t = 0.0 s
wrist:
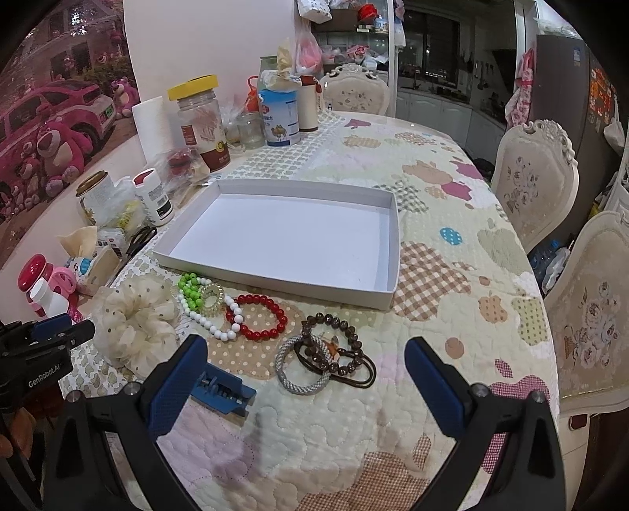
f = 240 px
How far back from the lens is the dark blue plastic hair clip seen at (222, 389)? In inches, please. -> 7.4
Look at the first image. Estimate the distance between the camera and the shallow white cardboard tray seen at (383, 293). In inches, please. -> 9.3
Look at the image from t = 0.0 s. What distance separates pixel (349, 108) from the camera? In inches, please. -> 51.0
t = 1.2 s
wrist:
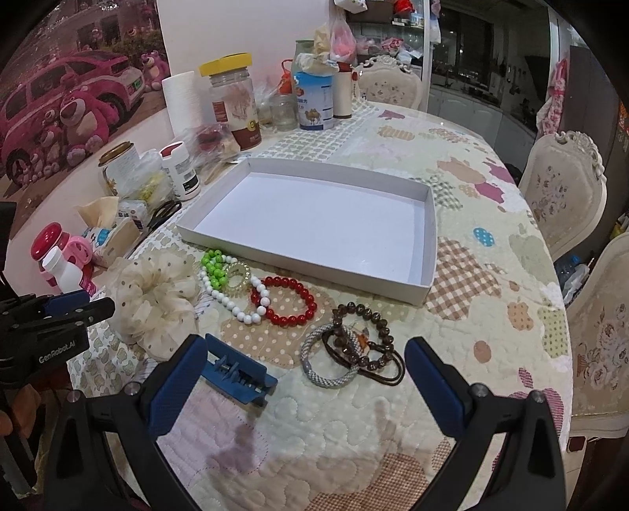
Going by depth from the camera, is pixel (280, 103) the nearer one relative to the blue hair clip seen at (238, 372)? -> Nope
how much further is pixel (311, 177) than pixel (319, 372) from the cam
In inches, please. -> 7.9
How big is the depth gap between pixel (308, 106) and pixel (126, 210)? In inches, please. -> 7.6
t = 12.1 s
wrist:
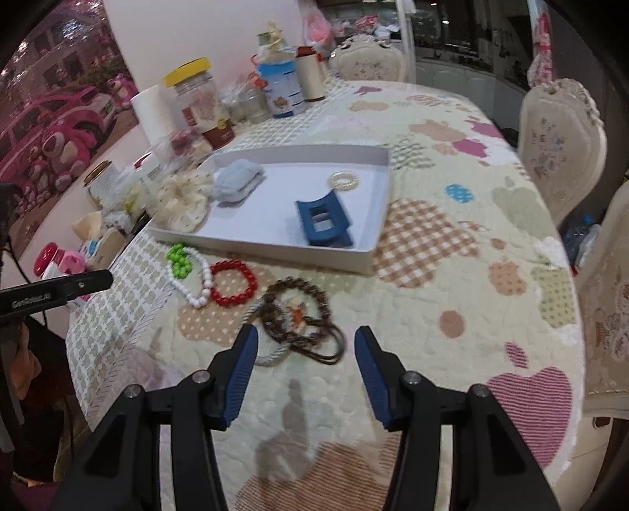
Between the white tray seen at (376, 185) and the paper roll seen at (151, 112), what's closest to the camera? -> white tray
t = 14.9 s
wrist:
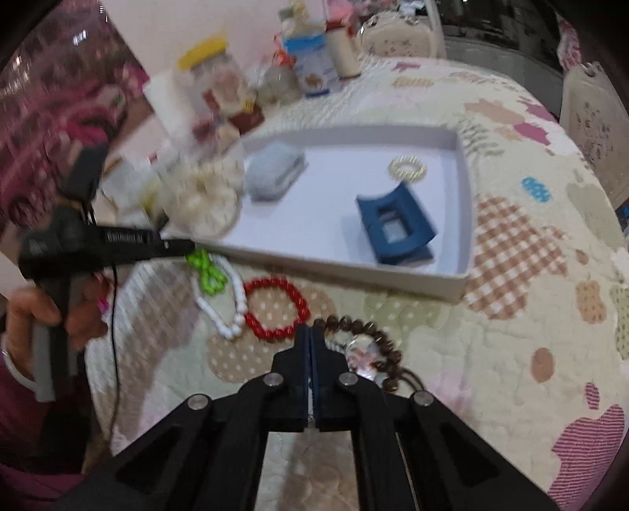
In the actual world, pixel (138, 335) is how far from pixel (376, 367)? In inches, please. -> 11.0
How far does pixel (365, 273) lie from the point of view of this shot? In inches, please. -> 6.5
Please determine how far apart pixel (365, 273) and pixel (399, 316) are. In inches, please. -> 1.6
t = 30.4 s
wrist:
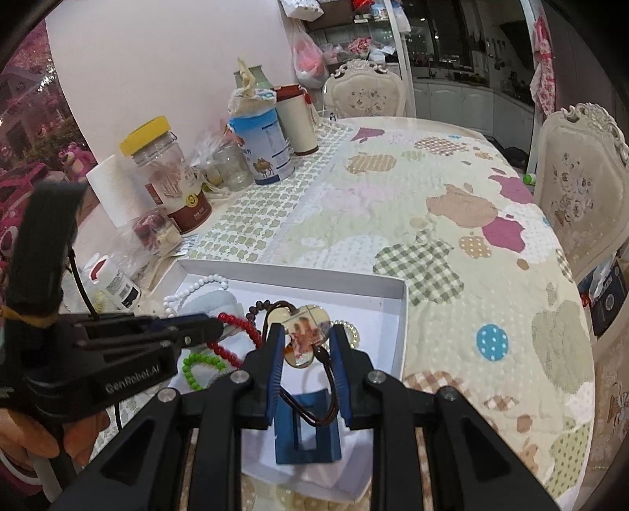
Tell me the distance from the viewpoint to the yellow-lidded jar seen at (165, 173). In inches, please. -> 15.3
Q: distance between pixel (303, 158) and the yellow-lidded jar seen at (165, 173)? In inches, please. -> 13.4
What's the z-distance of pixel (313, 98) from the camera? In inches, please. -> 46.4
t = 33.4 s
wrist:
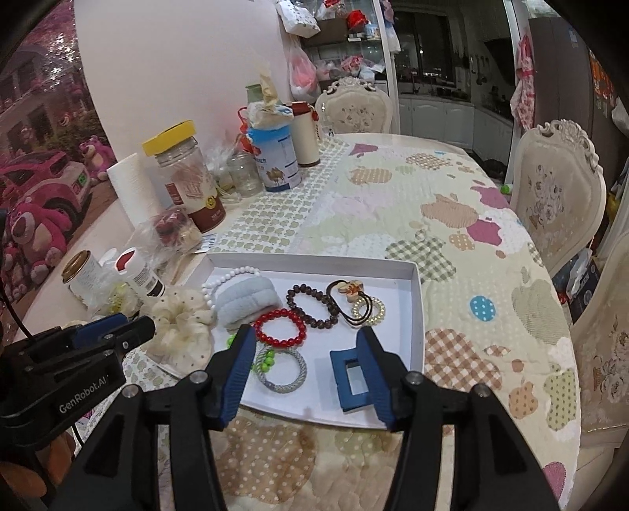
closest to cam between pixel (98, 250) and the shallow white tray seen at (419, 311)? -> shallow white tray seen at (419, 311)
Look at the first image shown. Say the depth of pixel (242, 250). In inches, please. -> 13.3
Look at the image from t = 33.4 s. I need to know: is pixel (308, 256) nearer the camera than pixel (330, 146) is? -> Yep
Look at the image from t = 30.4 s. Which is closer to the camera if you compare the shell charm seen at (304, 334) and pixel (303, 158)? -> shell charm seen at (304, 334)
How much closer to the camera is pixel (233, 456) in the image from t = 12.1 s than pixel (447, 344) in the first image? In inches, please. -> 2.9
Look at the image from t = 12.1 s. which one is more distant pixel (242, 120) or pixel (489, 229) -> pixel (242, 120)
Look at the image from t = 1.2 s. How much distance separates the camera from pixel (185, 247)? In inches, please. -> 12.8
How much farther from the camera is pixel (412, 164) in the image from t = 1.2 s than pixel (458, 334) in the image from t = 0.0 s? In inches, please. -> 8.3
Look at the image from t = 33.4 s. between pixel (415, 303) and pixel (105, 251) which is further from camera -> pixel (105, 251)
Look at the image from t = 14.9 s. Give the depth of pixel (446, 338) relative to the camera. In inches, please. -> 5.5
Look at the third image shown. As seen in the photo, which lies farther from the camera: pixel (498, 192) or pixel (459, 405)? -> pixel (498, 192)
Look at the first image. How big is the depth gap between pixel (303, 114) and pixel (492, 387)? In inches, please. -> 18.5
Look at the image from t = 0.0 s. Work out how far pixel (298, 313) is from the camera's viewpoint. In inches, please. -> 10.5
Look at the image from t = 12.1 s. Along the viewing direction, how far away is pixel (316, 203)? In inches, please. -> 10.5
